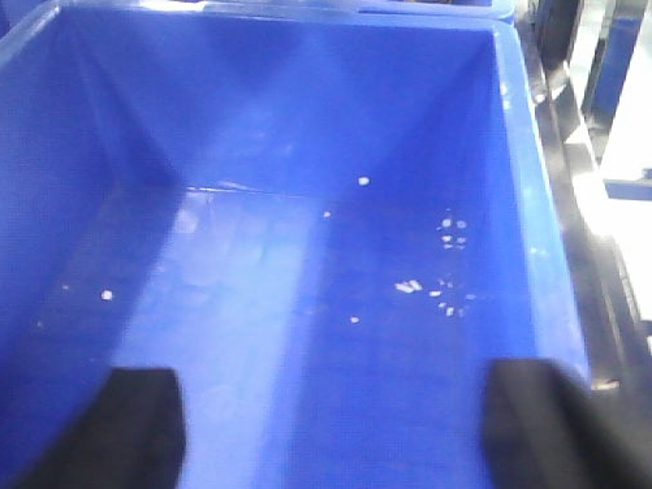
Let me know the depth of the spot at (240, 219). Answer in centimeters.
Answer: Roughly 54.7 cm
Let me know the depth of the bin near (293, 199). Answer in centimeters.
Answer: Roughly 56.4 cm
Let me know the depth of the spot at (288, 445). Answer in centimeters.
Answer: Roughly 39.8 cm
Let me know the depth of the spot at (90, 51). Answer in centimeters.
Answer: Roughly 49.9 cm
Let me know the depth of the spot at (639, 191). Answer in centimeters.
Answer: Roughly 90.7 cm
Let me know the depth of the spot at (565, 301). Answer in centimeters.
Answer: Roughly 26.6 cm
